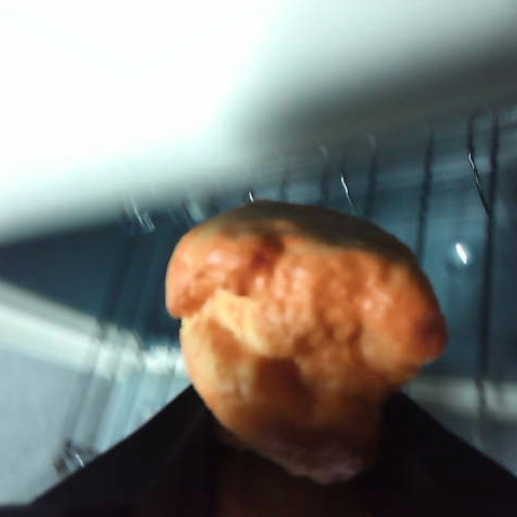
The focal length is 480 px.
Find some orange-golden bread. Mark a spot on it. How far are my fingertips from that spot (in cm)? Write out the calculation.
Where the fingertips would meet: at (291, 373), depth: about 12.3 cm
Orange-golden bread: at (302, 333), depth: about 7.8 cm
Forward = object depth - fingertip depth = 7.8 - 12.3 = -4.5 cm
Right of the fingertips: about 0.1 cm
Down from the fingertips: about -1.7 cm
Total distance = sqrt(forward^2 + right^2 + down^2) = sqrt((-4.5)^2 + 0.1^2 + (-1.7)^2) = 4.8 cm
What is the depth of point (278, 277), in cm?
8.0
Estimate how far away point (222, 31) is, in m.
0.142
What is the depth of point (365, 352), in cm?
8.1
